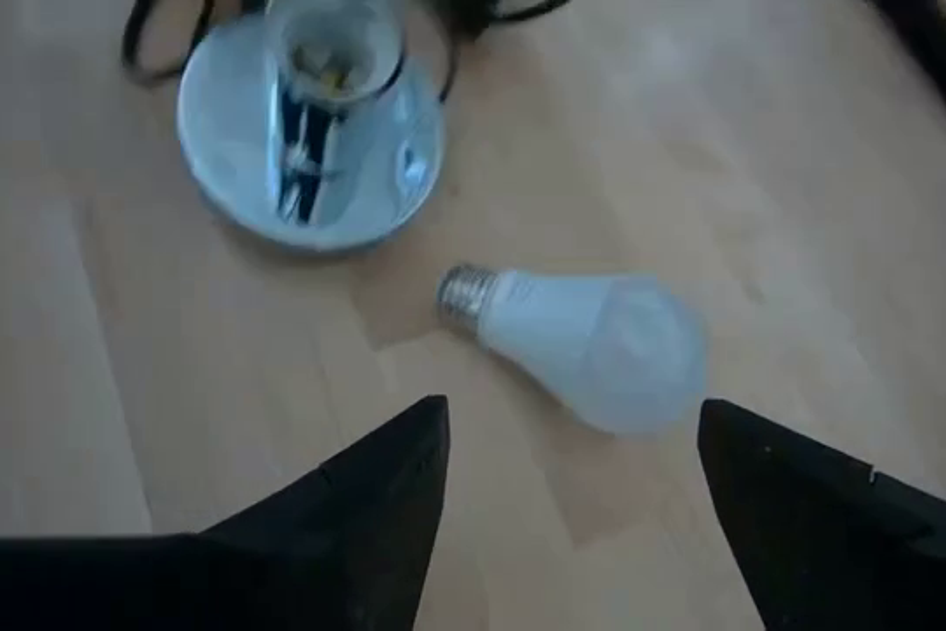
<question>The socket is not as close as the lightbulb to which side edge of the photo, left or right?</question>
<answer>Right</answer>
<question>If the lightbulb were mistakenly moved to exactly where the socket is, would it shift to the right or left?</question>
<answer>Left</answer>
